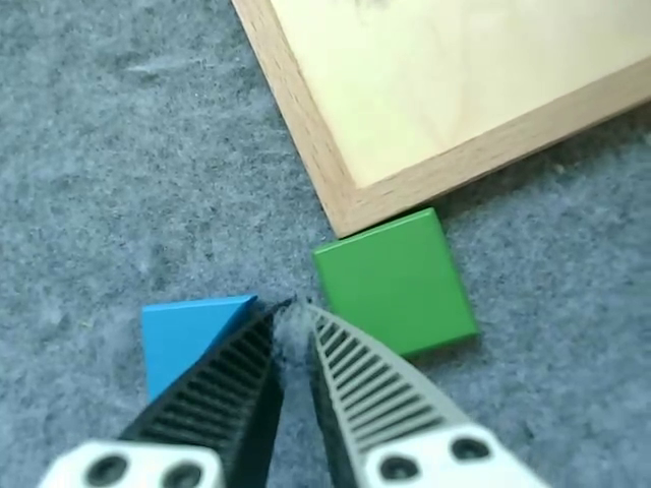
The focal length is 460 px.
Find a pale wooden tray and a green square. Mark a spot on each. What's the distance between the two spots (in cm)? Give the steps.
Pale wooden tray: at (408, 99), depth: about 12.8 cm
Green square: at (390, 279), depth: about 12.1 cm
Difference in the image plane: about 5.0 cm
Depth difference = 12.8 - 12.1 = 0.7 cm
Distance = sqrt(difference in the image plane^2 + depth difference^2) = sqrt(5.0^2 + 0.7^2) = 5.0 cm
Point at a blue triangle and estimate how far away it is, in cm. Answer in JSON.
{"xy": [179, 329], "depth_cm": 13.0}
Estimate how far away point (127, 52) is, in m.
0.147
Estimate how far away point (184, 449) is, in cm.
7.2
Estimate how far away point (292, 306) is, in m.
0.129
